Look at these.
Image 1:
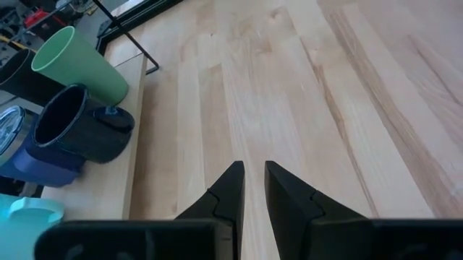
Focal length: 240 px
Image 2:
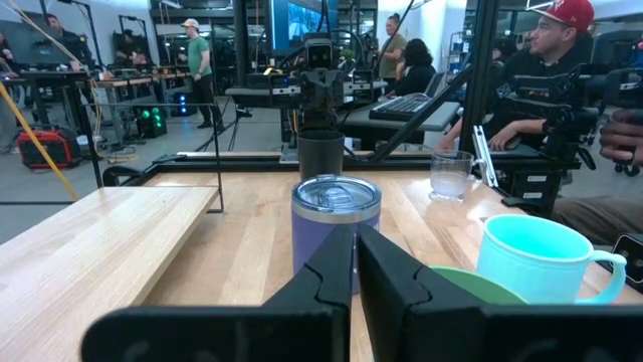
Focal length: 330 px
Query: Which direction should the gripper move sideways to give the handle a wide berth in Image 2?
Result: Left
